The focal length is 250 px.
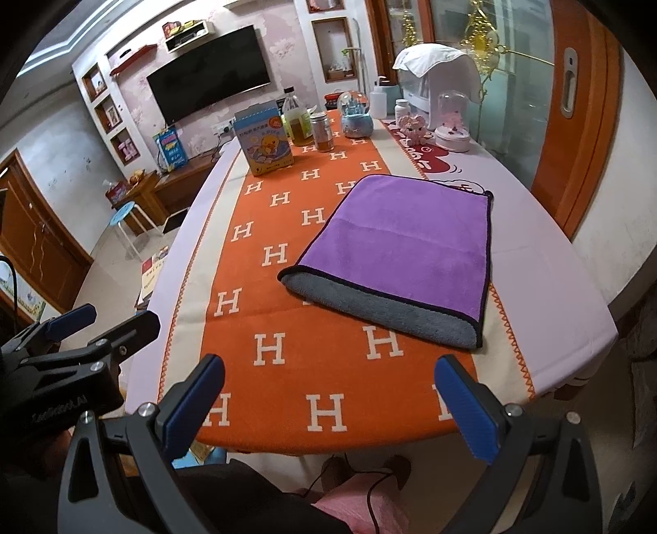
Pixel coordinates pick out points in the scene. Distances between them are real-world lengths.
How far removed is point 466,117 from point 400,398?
690 millimetres

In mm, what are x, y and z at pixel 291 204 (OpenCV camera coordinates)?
(-81, -167, 515)

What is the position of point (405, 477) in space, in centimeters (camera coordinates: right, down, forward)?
(27.2, 70.0, 67.4)

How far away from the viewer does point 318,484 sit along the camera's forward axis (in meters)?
0.747

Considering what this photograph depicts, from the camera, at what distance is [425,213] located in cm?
41.9

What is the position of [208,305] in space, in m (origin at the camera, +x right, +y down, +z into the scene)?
(-0.204, 0.039, 0.389)

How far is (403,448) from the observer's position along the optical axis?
2.608 ft

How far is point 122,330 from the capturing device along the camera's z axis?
0.099 meters

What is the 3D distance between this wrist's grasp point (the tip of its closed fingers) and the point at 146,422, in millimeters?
95

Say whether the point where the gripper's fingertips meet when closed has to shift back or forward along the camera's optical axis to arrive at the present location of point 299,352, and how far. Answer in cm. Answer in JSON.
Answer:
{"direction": "forward", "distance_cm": 18.5}

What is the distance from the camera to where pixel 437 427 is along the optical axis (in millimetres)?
227

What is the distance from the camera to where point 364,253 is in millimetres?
387

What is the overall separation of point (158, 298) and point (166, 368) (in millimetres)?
169

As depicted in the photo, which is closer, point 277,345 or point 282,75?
point 277,345

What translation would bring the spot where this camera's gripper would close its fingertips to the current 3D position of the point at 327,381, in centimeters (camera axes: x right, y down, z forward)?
(-0.3, 8.2, 15.6)

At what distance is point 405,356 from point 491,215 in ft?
1.092

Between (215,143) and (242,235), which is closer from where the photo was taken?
(242,235)

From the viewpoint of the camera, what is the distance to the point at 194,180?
1977mm

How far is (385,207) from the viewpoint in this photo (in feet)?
1.457

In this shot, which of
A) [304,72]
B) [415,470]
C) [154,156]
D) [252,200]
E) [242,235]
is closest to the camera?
[242,235]

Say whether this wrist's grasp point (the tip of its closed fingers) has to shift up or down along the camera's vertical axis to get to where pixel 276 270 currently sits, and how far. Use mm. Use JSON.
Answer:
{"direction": "up", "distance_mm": 57}

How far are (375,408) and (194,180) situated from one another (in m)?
2.429

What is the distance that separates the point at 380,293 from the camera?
32.8 cm

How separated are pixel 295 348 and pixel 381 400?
12.9 cm

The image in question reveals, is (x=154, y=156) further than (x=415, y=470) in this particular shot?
Yes

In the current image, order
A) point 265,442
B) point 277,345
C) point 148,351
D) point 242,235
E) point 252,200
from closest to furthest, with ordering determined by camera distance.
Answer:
point 265,442, point 277,345, point 148,351, point 242,235, point 252,200

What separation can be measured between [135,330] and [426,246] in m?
0.382
